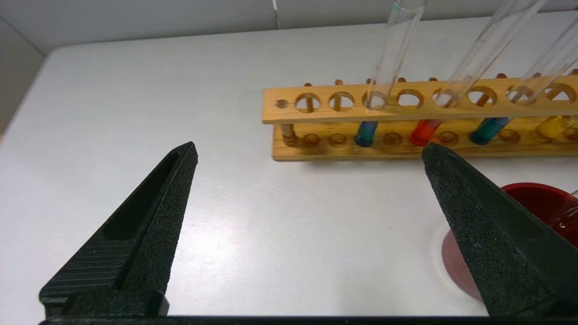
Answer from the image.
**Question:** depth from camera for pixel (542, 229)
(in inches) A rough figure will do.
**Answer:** Estimated at 3 inches.

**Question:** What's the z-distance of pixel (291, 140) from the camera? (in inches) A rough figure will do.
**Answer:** That's 13 inches.

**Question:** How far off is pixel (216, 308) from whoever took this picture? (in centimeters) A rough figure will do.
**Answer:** Maybe 28 centimeters.

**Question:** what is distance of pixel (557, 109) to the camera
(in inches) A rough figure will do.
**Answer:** Somewhere near 9 inches.

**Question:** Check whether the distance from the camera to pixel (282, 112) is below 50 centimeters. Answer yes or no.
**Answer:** Yes

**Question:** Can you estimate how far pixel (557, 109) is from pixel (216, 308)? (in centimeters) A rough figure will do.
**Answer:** 35 centimeters

